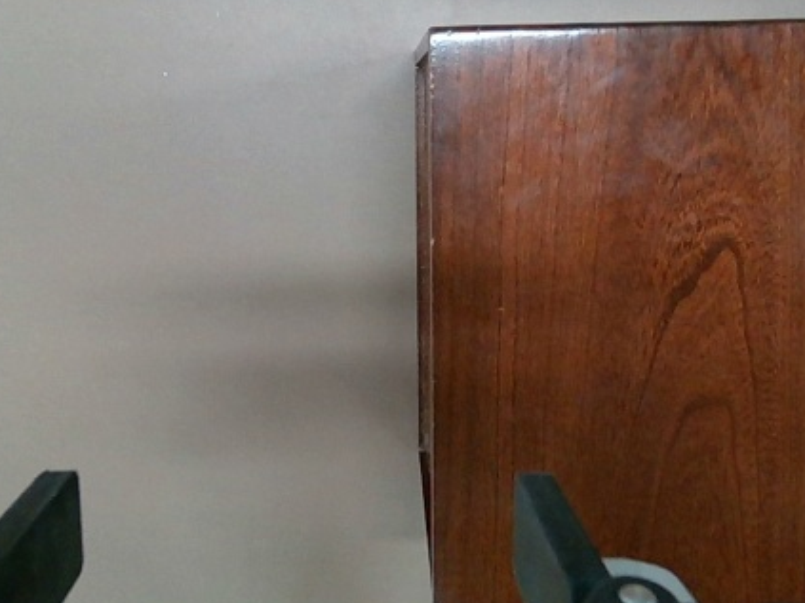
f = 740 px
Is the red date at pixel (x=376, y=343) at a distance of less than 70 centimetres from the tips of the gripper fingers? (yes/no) No red date in view.
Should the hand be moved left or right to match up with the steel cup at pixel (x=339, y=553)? No steel cup in view.
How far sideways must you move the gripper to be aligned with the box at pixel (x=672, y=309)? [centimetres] 18.7 right
